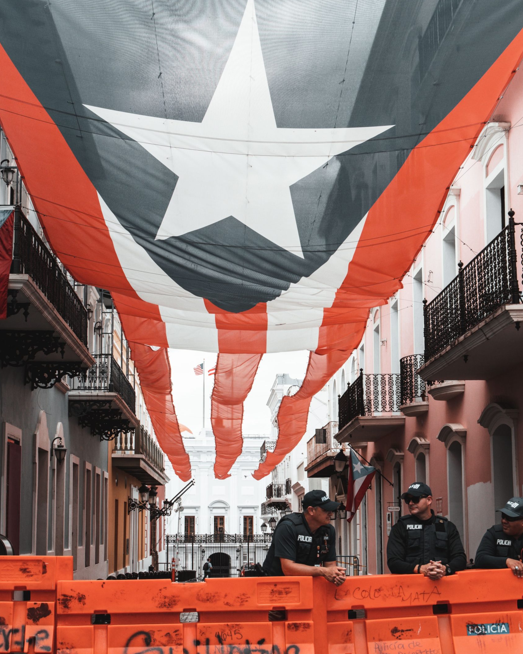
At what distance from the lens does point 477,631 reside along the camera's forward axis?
24.6 feet

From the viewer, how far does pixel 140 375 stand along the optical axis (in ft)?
49.4

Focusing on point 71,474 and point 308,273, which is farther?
point 71,474

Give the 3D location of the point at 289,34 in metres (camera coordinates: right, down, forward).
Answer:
(0.23, -2.46, 7.99)

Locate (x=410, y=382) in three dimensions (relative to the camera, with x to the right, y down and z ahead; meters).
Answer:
(3.41, 1.27, 21.55)

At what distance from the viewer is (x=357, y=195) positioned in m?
8.73

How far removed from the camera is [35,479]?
17911 mm

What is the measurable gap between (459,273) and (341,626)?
8825 millimetres

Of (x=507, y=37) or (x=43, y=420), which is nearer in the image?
(x=507, y=37)

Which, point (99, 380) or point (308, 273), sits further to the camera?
point (99, 380)

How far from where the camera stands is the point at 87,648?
719 cm

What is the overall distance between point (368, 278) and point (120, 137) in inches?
112

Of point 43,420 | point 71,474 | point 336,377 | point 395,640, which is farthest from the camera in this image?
point 336,377

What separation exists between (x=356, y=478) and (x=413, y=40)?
17.1 meters

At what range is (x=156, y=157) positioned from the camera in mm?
8391

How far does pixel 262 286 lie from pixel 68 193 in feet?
6.89

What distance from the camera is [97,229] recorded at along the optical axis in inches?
348

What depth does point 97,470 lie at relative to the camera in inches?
1115

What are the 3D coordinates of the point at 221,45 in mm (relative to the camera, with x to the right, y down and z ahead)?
(-338, -2361, 7967)

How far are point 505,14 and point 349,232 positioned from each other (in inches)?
91.8

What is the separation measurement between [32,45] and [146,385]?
835 centimetres

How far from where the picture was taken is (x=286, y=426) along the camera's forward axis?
20.7 meters

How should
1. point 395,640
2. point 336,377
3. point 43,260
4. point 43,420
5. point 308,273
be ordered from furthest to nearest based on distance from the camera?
point 336,377
point 43,420
point 43,260
point 308,273
point 395,640
